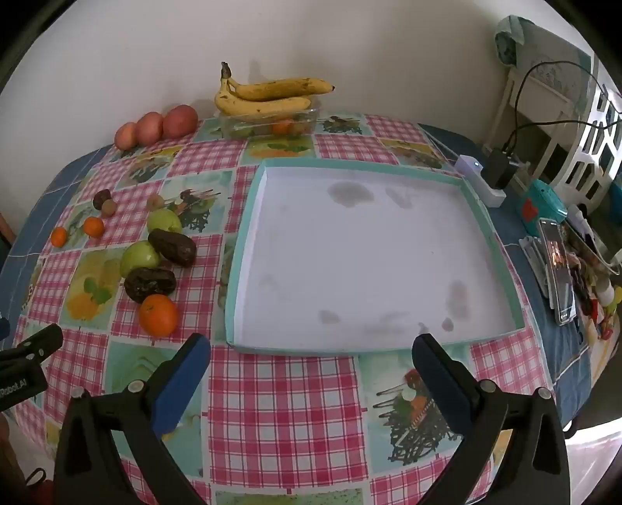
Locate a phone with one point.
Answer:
(558, 272)

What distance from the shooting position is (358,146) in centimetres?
35.9

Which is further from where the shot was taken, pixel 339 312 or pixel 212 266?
pixel 212 266

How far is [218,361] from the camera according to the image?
17.9cm

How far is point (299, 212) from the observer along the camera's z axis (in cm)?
26.7

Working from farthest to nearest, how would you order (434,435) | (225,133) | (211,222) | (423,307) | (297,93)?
(225,133) → (297,93) → (211,222) → (423,307) → (434,435)

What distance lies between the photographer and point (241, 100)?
1.057 feet

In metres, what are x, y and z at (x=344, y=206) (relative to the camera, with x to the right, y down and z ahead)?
(0.041, -0.071, 0.275)

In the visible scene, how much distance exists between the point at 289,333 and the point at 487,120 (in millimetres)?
739

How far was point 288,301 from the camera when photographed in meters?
0.21

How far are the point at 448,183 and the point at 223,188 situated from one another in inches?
12.61

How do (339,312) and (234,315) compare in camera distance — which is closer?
(234,315)

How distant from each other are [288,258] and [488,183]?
35.7 cm

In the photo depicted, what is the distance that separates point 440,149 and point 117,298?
0.60 metres

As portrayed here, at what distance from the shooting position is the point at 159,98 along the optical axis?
0.38 meters

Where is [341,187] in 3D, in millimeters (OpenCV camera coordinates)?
(41, -103, 295)

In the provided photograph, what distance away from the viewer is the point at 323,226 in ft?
0.84

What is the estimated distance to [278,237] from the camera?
0.811 feet
